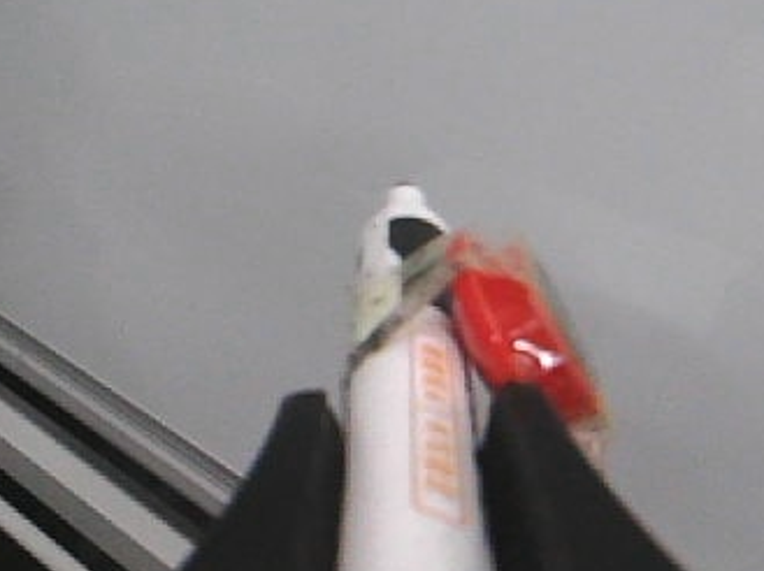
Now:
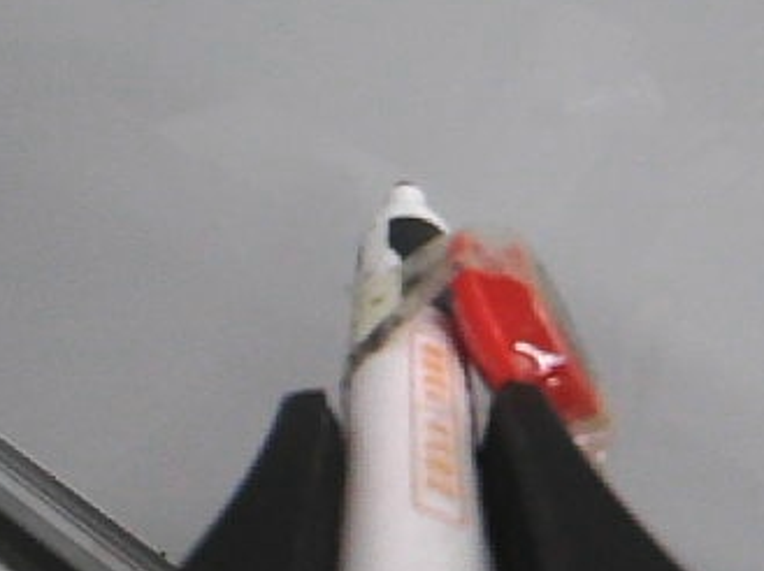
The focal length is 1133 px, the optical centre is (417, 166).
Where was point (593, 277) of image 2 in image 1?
[685, 280]
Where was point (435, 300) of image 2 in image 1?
moved
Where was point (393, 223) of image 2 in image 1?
moved
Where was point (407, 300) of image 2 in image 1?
moved
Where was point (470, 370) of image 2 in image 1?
moved
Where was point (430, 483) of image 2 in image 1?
moved
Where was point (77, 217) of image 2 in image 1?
[264, 273]
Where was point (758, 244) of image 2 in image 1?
out of view
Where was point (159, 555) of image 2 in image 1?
hidden
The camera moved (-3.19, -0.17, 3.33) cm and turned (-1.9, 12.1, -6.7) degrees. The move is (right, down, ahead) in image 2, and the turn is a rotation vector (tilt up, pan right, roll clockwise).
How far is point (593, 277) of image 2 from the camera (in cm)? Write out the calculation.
In image 1: (685, 280)
Lens distortion: small
Corrected for the turn = (685, 280) rotated by (1.9, -12.1, 6.7) degrees = (429, 256)
Parallax in x = 429 - 593 = -164 px
Pixels from centre = 429 - 417 = 12 px
Depth = (focal length * move right - pixels from centre * move ahead) / parallax = (1133 * (-3.19) - 12 * 3.33) / (-164) = (-3614.27 - 39.96) / (-164) = -3654.23 / (-164) = 22.3 cm
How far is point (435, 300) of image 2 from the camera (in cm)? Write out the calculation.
In image 1: it moved, so can't triangulate
Estimated depth ~ 13.5 cm
